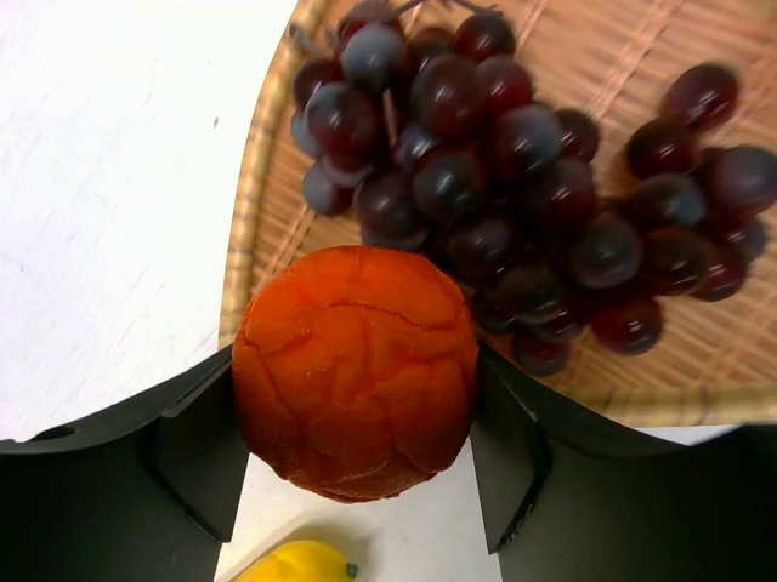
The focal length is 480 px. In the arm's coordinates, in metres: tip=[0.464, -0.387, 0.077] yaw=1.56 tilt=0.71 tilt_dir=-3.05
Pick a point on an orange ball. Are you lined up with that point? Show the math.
Orange ball: at (353, 370)
Going straight down, the gripper lands at: (362, 349)
Error right in the image: about 0.004 m
Error up in the image: about 0.008 m, after correcting for the viewing angle (in raw pixels, the point is below the landing spot)
Image right, in the arm's axes = (cos(yaw), sin(yaw)) = (cos(1.56), sin(1.56)) = (0.011, 1.000)
Image up, in the arm's axes = (-sin(yaw), cos(yaw)) = (-1.000, 0.011)
Move = error right * image right + error up * image up = 0.004 * (0.011, 1.000) + 0.008 * (-1.000, 0.011) = (-0.008, 0.004) m
Goal = tip + move = (0.464, -0.387) + (-0.008, 0.004) = (0.456, -0.383) m
Distance to move = sqrt((-0.008)^2 + 0.004^2) = 0.009 m
Lined up (within 0.02 m)? 0.009 < 0.02, so yes
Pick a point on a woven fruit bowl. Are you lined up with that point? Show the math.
Woven fruit bowl: at (249, 230)
Going straight down, the gripper lands at: (362, 349)
Error right in the image: about -0.044 m
Error up in the image: about 0.036 m
Image right, in the arm's axes = (cos(yaw), sin(yaw)) = (cos(1.56), sin(1.56)) = (0.011, 1.000)
Image up, in the arm's axes = (-sin(yaw), cos(yaw)) = (-1.000, 0.011)
Move = error right * image right + error up * image up = -0.044 * (0.011, 1.000) + 0.036 * (-1.000, 0.011) = (-0.036, -0.044) m
Goal = tip + move = (0.464, -0.387) + (-0.036, -0.044) = (0.428, -0.431) m
Distance to move = sqrt((-0.036)^2 + (-0.044)^2) = 0.057 m
Lined up (within 0.02 m)? 0.057 >= 0.02, so no
